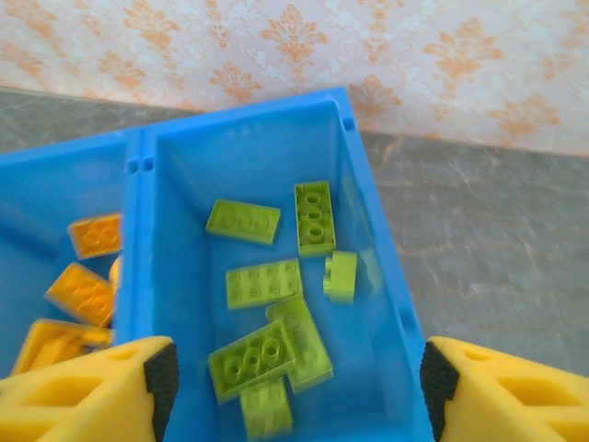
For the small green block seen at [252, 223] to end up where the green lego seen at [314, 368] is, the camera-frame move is 5.3cm right, 10.6cm down and 6.4cm back.
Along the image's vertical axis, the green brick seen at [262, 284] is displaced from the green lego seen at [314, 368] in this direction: up.
